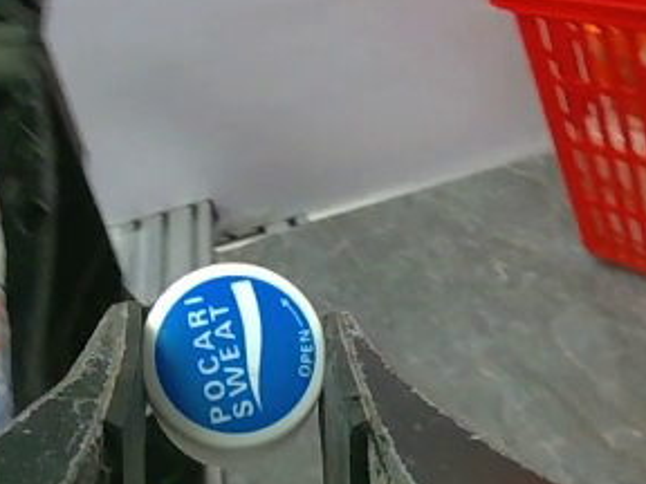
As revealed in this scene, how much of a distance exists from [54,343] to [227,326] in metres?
0.12

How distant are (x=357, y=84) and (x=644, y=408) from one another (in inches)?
15.16

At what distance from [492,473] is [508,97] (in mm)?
773

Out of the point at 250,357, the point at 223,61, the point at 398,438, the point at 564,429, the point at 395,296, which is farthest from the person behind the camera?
the point at 223,61

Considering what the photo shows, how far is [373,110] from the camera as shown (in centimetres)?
81.9

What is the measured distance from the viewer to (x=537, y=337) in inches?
24.37

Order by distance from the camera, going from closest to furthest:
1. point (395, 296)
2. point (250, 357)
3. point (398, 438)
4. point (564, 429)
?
1. point (398, 438)
2. point (250, 357)
3. point (564, 429)
4. point (395, 296)

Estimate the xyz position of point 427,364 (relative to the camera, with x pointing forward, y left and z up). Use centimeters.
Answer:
(62.5, -7.2, -8.5)

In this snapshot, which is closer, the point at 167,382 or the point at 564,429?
the point at 167,382

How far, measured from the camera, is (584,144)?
578 mm

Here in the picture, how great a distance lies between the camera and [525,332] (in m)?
0.62

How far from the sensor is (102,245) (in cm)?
26.4

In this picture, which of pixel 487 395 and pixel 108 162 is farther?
pixel 108 162

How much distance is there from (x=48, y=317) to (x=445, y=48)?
61.5 centimetres

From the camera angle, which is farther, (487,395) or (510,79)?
(510,79)

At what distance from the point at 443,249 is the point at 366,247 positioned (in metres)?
0.07

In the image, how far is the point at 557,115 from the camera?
0.58 m

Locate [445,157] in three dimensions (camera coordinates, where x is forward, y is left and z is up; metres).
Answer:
(0.855, -0.116, 0.081)

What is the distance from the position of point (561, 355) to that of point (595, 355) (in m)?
0.02

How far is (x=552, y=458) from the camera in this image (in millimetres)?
541

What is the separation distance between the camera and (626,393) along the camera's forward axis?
0.57 meters

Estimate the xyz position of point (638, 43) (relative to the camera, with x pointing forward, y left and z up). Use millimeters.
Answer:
(493, -172, 109)

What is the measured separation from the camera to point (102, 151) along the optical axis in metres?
0.81
